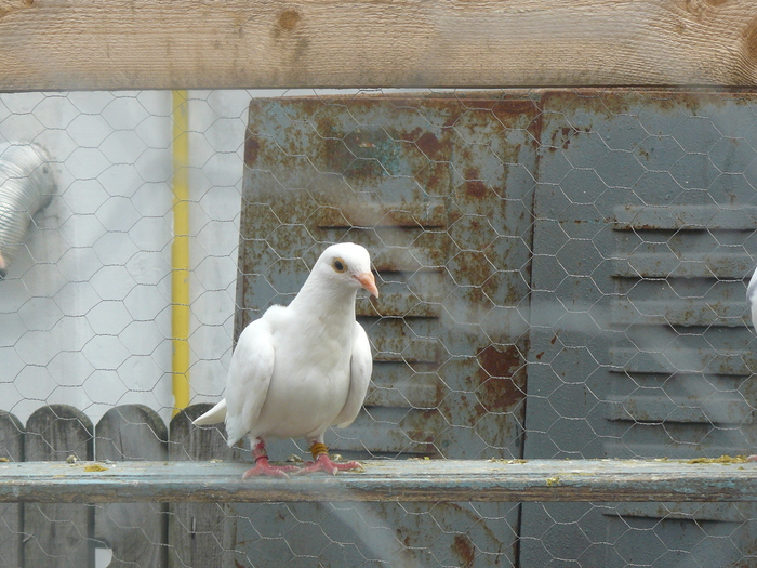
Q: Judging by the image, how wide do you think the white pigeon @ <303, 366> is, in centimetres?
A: 14.9 centimetres
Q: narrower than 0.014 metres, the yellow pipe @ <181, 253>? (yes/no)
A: no
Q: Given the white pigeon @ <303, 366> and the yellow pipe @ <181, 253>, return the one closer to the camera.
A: the white pigeon
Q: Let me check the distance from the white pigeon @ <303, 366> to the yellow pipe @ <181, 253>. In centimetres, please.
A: 100.8 centimetres
